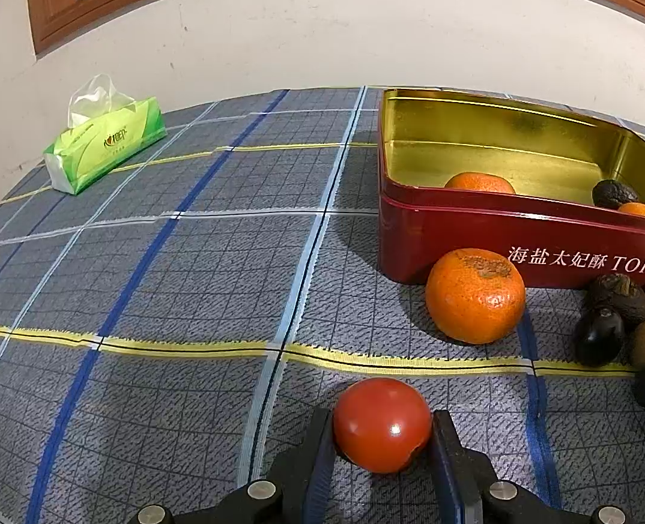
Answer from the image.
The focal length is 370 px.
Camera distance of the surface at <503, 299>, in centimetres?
The surface at <503, 299> sits 12.6 centimetres from the camera.
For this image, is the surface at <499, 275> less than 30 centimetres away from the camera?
Yes.
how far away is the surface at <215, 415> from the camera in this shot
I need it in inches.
The distance from the camera to the surface at <215, 415> is 5.1 inches.
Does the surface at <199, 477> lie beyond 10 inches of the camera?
No.
